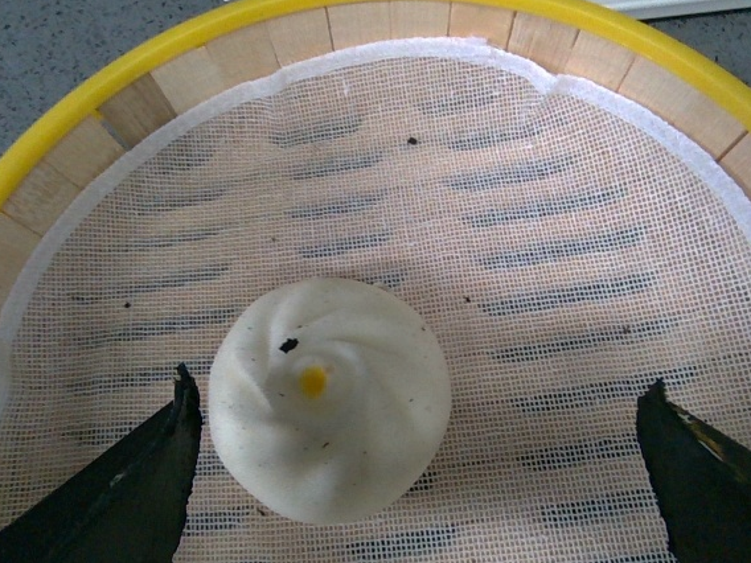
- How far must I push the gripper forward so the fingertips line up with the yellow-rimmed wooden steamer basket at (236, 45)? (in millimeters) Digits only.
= 88
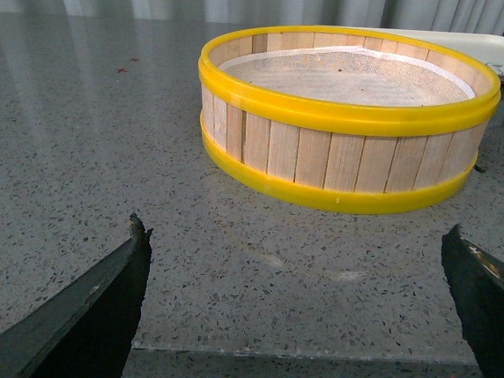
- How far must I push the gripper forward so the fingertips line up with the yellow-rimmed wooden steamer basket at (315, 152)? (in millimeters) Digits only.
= 98
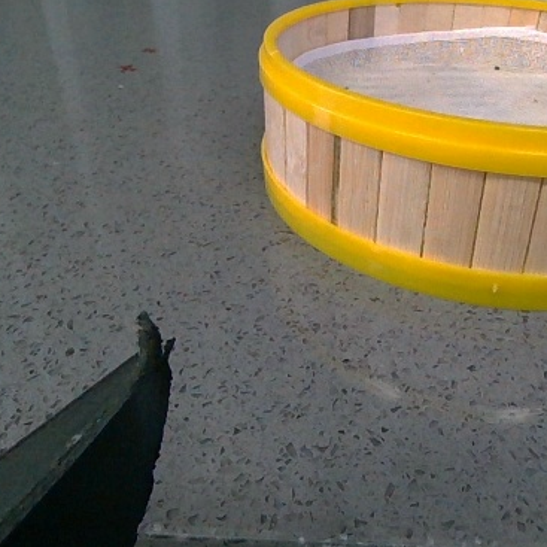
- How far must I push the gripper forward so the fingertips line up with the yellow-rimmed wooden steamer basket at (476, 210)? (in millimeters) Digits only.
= 97
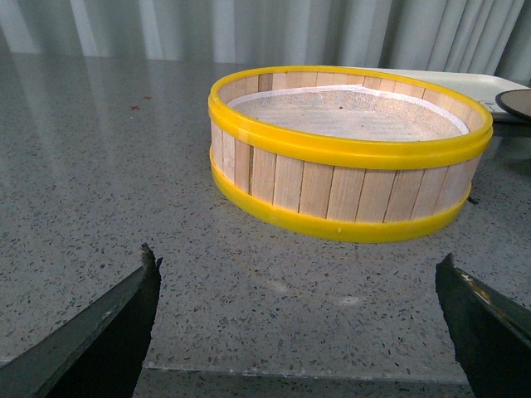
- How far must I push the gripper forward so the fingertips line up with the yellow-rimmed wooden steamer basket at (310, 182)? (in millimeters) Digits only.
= 100
